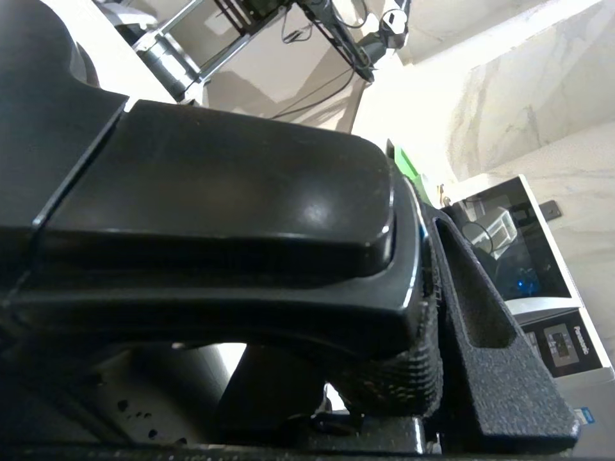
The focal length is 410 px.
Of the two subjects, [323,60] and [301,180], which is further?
[323,60]

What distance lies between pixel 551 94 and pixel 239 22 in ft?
3.52

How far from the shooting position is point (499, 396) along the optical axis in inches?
2.46

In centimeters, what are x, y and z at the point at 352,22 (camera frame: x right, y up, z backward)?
(14.0, 64.6, -127.6)

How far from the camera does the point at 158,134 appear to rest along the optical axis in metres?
0.07

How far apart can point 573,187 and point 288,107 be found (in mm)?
1058

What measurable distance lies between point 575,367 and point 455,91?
1.18 m

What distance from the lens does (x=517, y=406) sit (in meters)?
0.06

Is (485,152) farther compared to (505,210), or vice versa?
(485,152)

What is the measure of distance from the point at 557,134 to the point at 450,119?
0.40m

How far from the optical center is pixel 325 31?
1.16 m

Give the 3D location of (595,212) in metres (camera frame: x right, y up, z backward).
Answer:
(0.841, 0.053, -1.130)

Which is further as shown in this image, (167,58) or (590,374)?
(167,58)

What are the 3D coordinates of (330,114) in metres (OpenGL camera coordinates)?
(0.081, 0.382, -1.369)

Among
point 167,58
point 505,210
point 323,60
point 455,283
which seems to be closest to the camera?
point 455,283

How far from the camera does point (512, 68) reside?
1366 mm

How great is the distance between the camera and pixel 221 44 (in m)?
1.22

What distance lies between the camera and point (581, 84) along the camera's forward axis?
1.34 m

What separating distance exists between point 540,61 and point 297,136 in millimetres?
1588

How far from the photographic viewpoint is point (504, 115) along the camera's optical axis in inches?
57.39

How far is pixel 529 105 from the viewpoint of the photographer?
55.85 inches

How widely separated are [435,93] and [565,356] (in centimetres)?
117.0

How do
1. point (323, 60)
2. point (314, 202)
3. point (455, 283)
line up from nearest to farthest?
point (314, 202), point (455, 283), point (323, 60)
